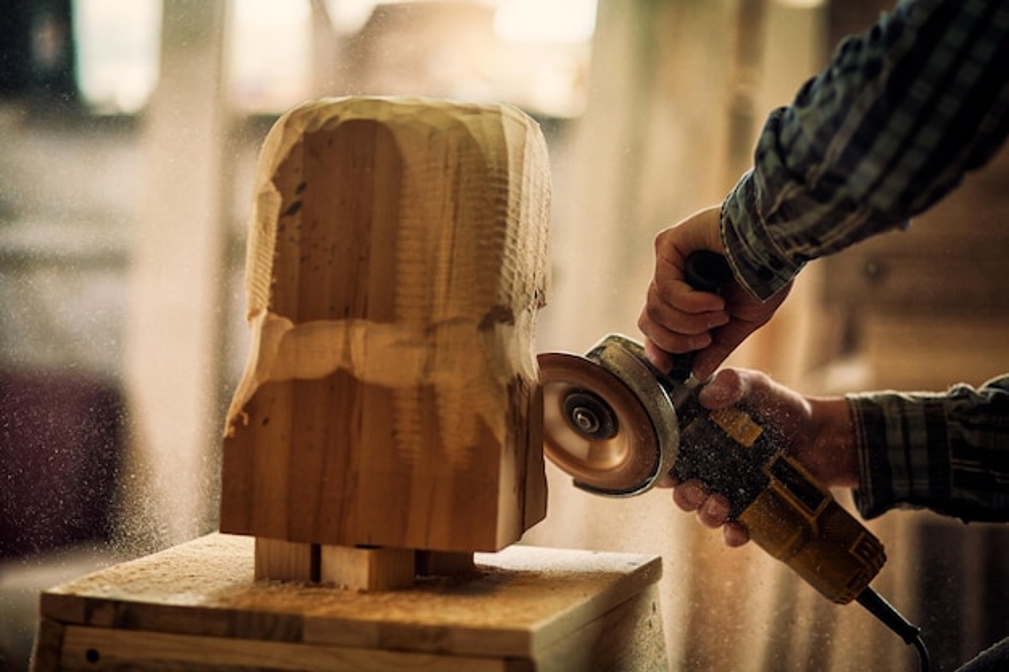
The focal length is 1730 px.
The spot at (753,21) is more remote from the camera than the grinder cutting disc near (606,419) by 31 cm.
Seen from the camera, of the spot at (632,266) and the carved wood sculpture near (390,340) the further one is the spot at (632,266).
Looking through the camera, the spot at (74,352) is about 184 cm away.
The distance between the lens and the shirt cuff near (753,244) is 138 cm.
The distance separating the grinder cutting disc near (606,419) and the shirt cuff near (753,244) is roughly 20 cm.
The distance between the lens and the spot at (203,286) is 184 cm.
